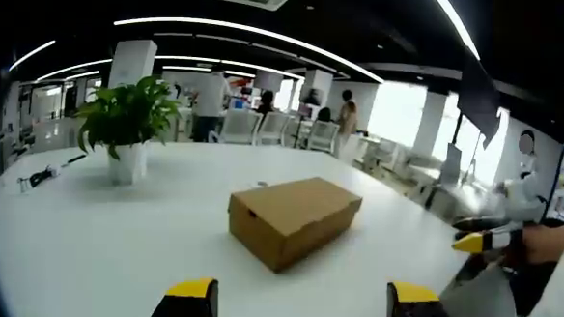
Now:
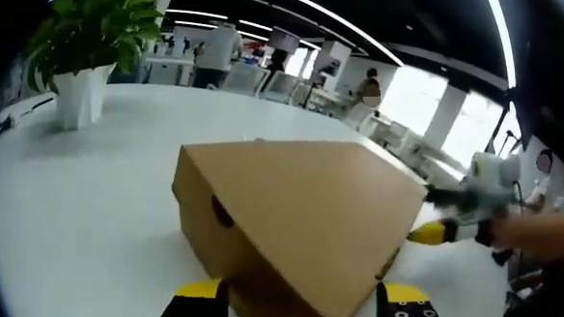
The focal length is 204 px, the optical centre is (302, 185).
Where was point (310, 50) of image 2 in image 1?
[295, 81]
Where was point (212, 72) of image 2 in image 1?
[209, 119]
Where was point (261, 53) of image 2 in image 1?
[249, 91]
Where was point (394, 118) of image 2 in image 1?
[382, 135]
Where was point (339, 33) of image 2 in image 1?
[318, 61]
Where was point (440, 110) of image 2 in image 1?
[425, 118]
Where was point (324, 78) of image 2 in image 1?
[310, 110]
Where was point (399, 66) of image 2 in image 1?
[379, 83]
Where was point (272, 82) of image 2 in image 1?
[265, 124]
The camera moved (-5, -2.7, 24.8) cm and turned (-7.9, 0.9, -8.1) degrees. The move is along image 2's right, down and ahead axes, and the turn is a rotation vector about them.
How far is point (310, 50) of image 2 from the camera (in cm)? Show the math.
In image 1: (295, 81)
Lens distortion: too large to triangulate
Estimated depth ≈ 514.3 cm
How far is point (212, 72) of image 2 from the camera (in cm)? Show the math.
In image 1: (209, 119)
Lens distortion: too large to triangulate
Estimated depth ≈ 201.7 cm
